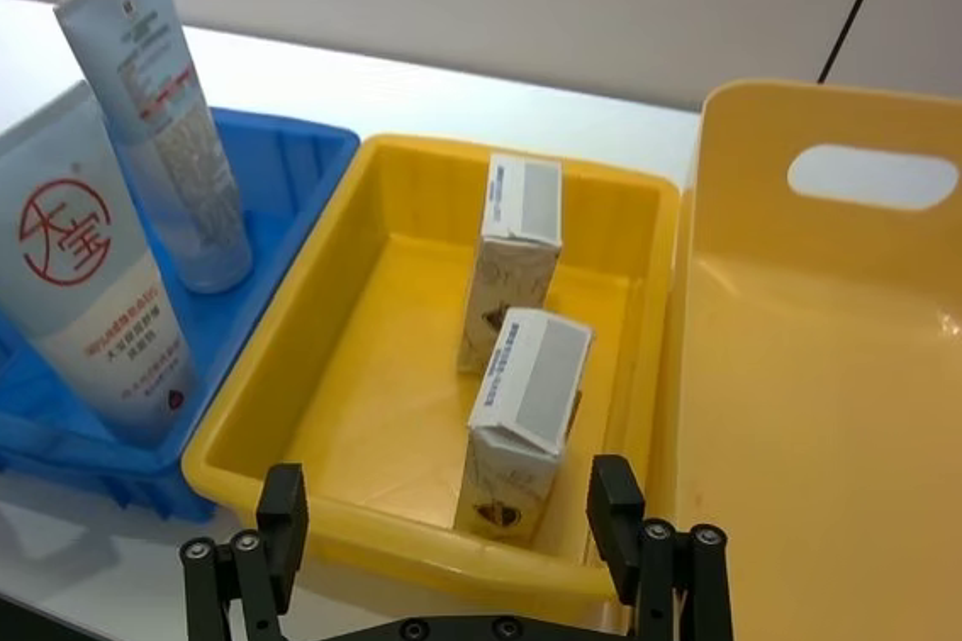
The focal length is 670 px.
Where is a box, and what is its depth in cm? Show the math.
Location: (518, 245)
Edge pixels: (475, 261), (552, 273)
Apparent size = √((552 - 475)² + (273 - 261)²) = 78 px
Real size ≈ 3.5 cm
Distance = focal length · real size / apparent size = 670 · 3.5 / 78 = 30.1 cm
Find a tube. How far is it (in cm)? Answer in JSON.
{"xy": [126, 41], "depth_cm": 27.1}
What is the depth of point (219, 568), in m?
0.15
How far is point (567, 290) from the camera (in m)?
0.41
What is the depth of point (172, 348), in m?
0.30
